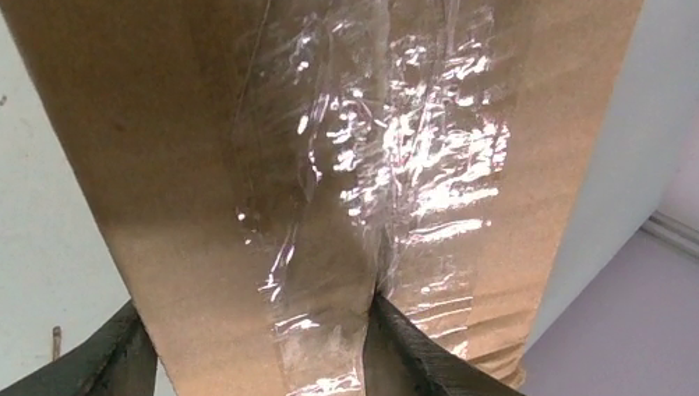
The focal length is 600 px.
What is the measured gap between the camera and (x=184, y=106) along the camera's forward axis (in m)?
0.092

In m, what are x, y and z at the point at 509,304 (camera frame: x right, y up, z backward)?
(0.040, -0.027, -0.156)

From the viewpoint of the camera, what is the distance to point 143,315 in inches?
4.51

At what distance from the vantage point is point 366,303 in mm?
136

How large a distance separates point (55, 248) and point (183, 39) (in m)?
0.160

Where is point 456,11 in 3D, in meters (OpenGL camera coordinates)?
(0.017, 0.030, -0.102)

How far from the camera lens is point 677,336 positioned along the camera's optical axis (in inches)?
33.52

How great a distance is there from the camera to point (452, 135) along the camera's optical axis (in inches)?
4.60

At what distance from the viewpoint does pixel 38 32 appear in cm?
7.7

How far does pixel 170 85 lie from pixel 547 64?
67mm

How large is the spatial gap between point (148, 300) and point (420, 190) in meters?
0.058

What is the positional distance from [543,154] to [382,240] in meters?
0.037

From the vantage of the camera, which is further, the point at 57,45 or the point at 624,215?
the point at 624,215

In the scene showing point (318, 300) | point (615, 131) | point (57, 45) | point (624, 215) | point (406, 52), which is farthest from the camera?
point (624, 215)

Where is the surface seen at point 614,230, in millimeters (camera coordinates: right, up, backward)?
(330, -43, -801)

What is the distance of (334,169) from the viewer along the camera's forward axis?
111mm

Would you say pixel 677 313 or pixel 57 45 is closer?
pixel 57 45

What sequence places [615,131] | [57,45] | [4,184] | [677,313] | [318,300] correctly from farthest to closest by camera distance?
[677,313] > [615,131] > [4,184] > [318,300] > [57,45]

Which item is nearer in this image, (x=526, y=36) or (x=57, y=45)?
(x=57, y=45)

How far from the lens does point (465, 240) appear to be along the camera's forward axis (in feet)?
0.446

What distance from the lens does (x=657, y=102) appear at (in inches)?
25.58

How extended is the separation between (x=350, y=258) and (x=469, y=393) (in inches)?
1.74

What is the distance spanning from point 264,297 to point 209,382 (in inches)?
1.12
